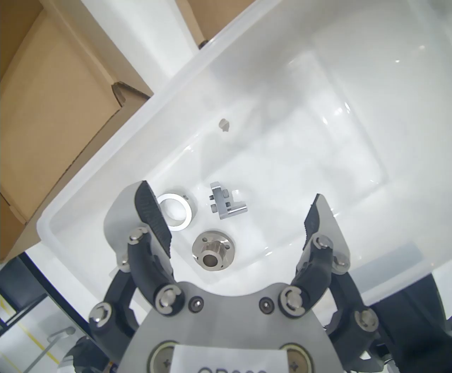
Width across the flanged hub, please. [cm] A rough figure will do. Tell me briefly.
Answer: Best guess: 5 cm.
Compute the depth of the angled bracket in camera coordinates. [cm] A rough figure will do. Tell me briefly.
Answer: About 19 cm.
Now find how far the angled bracket at (x=226, y=204) is from the flanged hub at (x=213, y=250). [cm] A rough figure will do. Tell me briefly.
Answer: Straight line: 6 cm.
